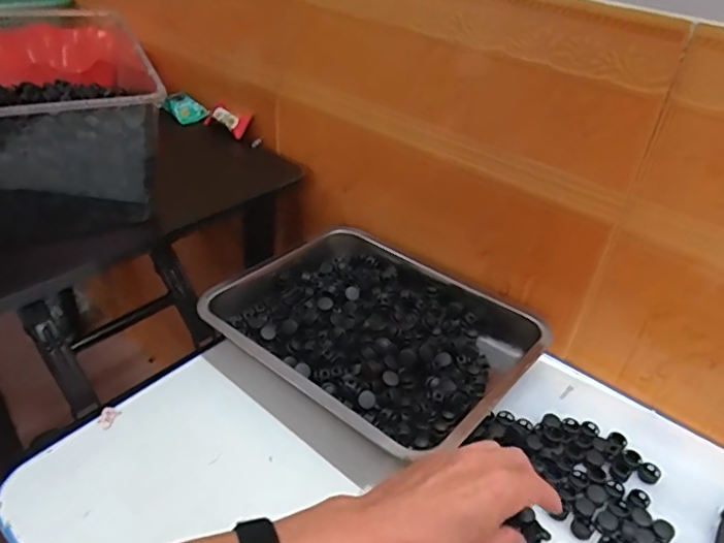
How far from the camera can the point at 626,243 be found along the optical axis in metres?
0.549

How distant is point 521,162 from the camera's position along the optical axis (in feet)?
1.959

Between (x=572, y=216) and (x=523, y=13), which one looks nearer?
(x=523, y=13)

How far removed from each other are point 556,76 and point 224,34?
0.505 metres

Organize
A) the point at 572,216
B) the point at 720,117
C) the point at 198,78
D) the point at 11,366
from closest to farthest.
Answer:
the point at 720,117 < the point at 572,216 < the point at 198,78 < the point at 11,366

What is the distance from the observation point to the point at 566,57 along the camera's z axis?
1.667 ft

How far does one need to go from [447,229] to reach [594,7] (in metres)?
0.284

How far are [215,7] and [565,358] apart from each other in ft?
2.156

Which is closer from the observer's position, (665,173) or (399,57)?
(665,173)

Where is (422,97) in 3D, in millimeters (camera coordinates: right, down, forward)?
(65, -188, 633)

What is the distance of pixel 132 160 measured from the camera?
0.576 m

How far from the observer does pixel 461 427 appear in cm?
49.4

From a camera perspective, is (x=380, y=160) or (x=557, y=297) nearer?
(x=557, y=297)

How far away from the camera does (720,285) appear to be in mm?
516

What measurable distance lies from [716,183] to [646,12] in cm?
14.6

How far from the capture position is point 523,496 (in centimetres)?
39.1

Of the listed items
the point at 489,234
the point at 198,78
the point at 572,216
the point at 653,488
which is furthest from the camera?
the point at 198,78

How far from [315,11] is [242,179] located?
22.3cm

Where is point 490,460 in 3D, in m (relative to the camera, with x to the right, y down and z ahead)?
(0.087, 0.129, 0.400)

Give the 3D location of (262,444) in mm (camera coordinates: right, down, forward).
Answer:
(-89, 155, 527)

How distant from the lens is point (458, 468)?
0.384 meters

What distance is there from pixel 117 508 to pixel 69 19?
772mm

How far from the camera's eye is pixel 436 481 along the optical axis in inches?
14.80
